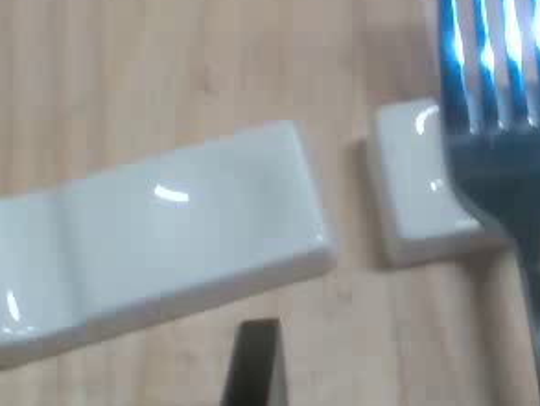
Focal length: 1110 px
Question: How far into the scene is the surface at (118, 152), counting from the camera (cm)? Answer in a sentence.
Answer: Looking through the camera, the surface at (118, 152) is about 26.3 centimetres away.

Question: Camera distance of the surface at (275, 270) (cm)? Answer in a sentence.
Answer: Looking through the camera, the surface at (275, 270) is about 23.9 centimetres away.

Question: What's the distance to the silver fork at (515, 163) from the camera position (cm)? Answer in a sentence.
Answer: From the viewpoint of this photo, the silver fork at (515, 163) is 23.4 centimetres away.

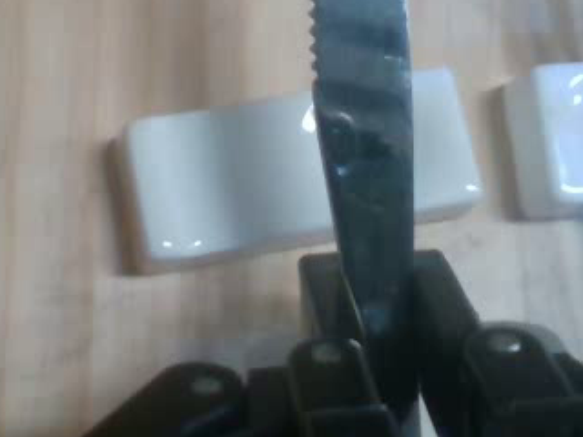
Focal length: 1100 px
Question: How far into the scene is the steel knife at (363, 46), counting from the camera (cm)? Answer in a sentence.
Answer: Looking through the camera, the steel knife at (363, 46) is about 16.7 centimetres away.

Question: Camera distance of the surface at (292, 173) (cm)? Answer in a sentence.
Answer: Looking through the camera, the surface at (292, 173) is about 23.7 centimetres away.

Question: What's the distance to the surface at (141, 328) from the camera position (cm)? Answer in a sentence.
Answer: From the viewpoint of this photo, the surface at (141, 328) is 24.3 centimetres away.

